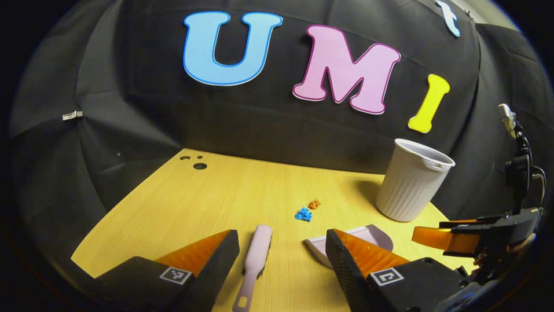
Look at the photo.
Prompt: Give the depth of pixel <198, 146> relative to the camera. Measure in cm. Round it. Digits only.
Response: 76

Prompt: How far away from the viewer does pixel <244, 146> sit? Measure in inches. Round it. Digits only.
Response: 30

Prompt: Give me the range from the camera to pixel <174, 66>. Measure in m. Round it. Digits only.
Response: 0.56

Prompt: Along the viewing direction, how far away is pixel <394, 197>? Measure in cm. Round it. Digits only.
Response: 52

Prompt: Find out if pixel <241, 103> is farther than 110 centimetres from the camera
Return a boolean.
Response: false

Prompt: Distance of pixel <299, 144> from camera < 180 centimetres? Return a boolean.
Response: true

